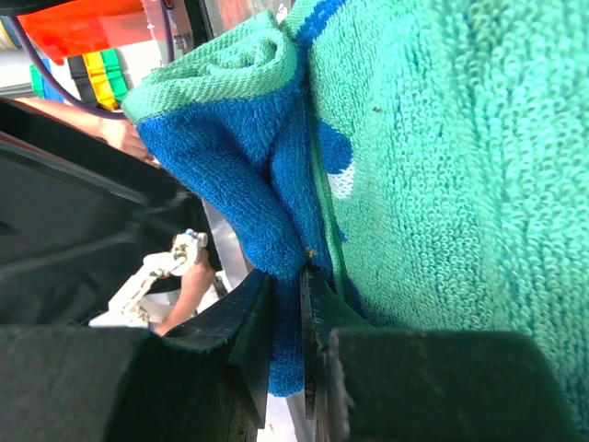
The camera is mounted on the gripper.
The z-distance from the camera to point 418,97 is 0.07 m.
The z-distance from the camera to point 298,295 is 0.12 m.
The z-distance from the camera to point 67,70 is 1.86 m.
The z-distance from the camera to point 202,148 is 0.11 m.
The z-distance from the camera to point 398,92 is 0.07 m.
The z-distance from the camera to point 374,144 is 0.08 m.
